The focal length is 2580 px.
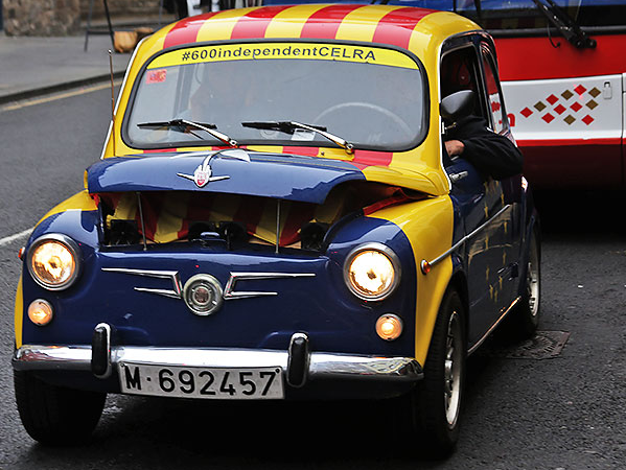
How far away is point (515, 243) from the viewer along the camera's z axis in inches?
472

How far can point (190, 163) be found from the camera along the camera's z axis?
354 inches

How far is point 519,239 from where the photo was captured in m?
12.2

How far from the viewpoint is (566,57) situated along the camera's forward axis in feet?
57.1

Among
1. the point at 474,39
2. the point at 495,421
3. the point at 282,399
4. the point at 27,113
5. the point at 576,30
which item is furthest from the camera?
the point at 27,113

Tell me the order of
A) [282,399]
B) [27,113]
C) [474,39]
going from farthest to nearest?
[27,113] > [474,39] > [282,399]

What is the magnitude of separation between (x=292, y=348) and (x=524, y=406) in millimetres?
2485

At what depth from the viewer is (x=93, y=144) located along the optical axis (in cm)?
2765

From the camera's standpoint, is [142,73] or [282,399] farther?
[142,73]

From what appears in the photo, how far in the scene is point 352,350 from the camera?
27.9 ft

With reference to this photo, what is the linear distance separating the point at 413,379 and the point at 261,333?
21.0 inches

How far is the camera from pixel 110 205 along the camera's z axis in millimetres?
9329

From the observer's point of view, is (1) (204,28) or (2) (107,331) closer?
(2) (107,331)

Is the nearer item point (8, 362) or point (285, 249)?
point (285, 249)

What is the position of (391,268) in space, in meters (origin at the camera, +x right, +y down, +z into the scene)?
(0.26, 0.11, 8.47)

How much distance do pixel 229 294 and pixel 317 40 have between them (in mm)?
2570

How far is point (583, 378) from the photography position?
1154 cm

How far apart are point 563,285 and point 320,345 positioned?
276 inches

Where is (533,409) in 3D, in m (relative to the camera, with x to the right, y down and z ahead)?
(0.91, 0.72, 10.61)

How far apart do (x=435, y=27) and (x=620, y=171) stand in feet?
21.4

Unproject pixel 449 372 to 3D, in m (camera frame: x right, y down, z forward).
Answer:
(0.50, 0.51, 9.52)

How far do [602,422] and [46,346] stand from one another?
2.49m

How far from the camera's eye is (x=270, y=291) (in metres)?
8.55
